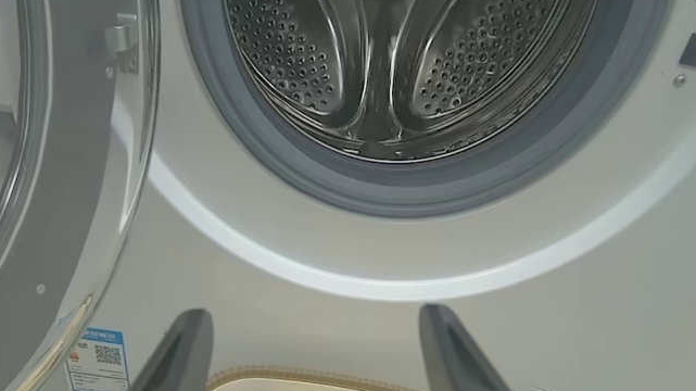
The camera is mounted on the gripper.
<question>What distance separates the surface at x=243, y=278 from the surface at x=513, y=259 in centimetres? A rough figure will do.</question>
<answer>22</answer>
<question>how far away is the surface at x=381, y=290 from the camera in this shot
Measure in centimetres. A rough figure will do.</question>
<answer>45</answer>
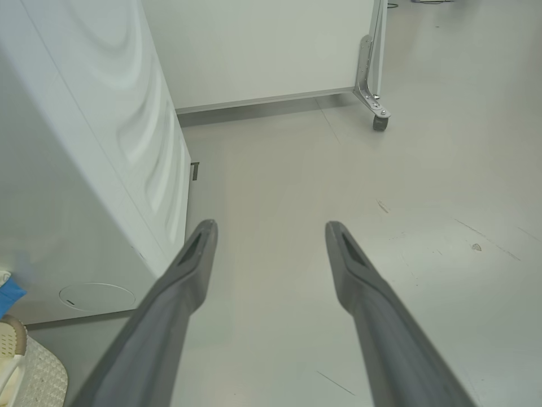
<question>What distance separates the surface at x=480, y=83 from the surface at x=189, y=40 in centimetres? A rough figure will do.</question>
<answer>106</answer>
<question>how far away is the surface at x=189, y=40 from the camera in this shot
Measure in centimetres. A rough figure will do.</question>
<answer>73</answer>
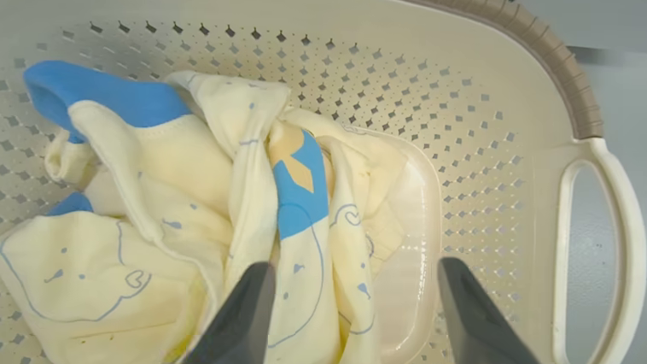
<question>What distance separates the surface at x=352, y=172 from the surface at x=67, y=50 in centimetres? A rough figure will do.</question>
<answer>15</answer>
<question>how far away is the surface at x=67, y=50 from the camera in this shot
Measure in centimetres. A rough figure will do.</question>
<answer>18</answer>
